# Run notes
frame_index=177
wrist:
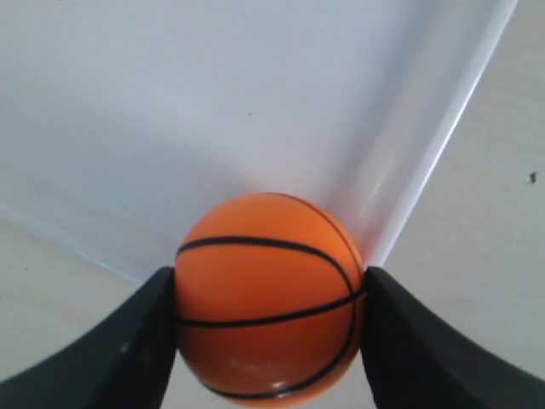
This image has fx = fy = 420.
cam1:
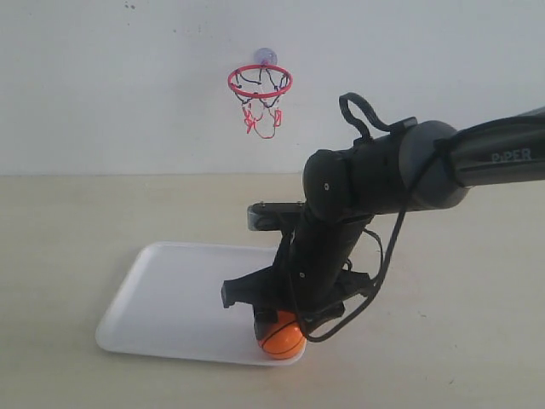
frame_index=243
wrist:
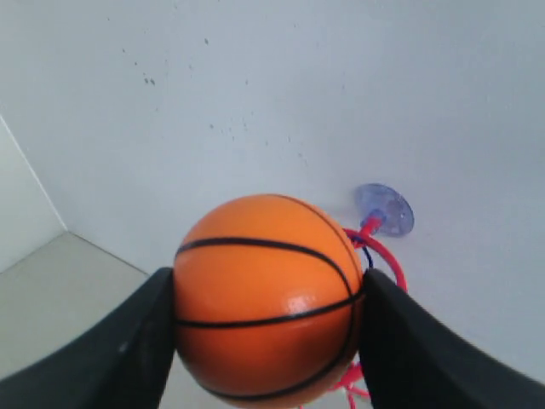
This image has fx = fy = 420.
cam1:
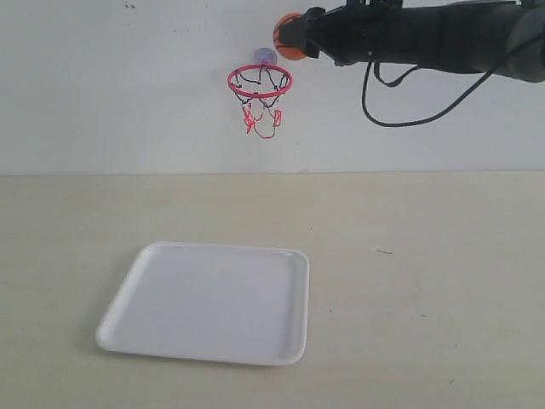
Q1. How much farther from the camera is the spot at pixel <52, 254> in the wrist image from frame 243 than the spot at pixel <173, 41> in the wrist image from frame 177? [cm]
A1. 63 cm

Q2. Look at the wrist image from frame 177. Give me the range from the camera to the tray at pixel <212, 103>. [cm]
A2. ~15 cm

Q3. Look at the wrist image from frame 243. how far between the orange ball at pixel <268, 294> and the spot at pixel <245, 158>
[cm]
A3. ~24 cm

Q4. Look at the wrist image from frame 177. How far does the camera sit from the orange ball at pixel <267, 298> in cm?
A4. ~10 cm

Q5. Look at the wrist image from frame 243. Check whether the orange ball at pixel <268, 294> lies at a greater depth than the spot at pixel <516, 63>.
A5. No

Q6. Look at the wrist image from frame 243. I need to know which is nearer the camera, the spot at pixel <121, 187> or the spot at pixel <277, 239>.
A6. The spot at pixel <277, 239>

